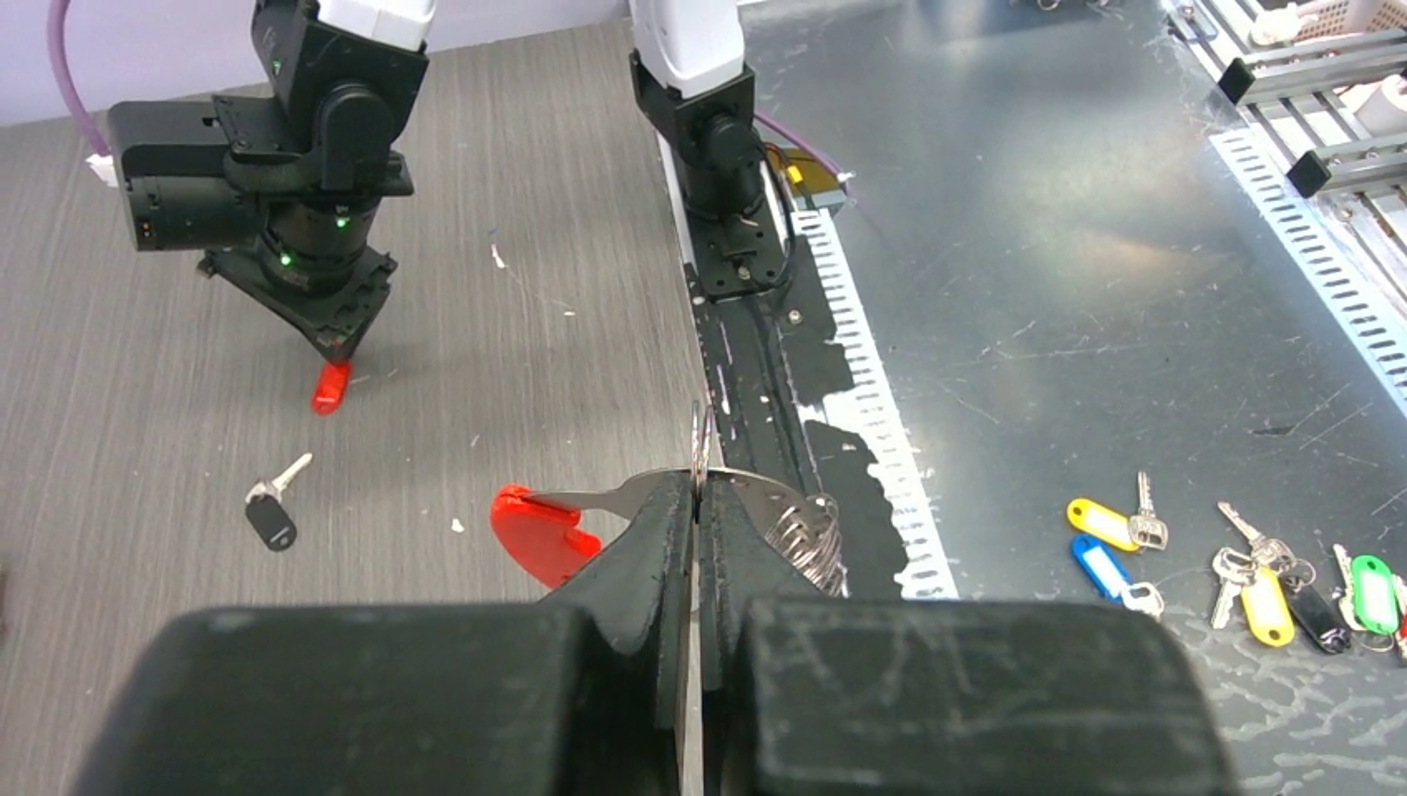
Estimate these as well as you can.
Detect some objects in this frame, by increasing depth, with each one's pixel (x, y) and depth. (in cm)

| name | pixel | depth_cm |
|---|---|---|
| black key fob | [1306, 606] | 43.3 |
| yellow key tag | [1263, 602] | 43.4 |
| silver key | [1236, 571] | 44.5 |
| silver key | [1275, 554] | 44.9 |
| blue key tag | [1095, 558] | 45.1 |
| silver key | [1145, 529] | 46.0 |
| yellow key tag | [1085, 514] | 46.6 |
| black key fob | [266, 514] | 50.8 |
| key with black head | [266, 513] | 50.9 |

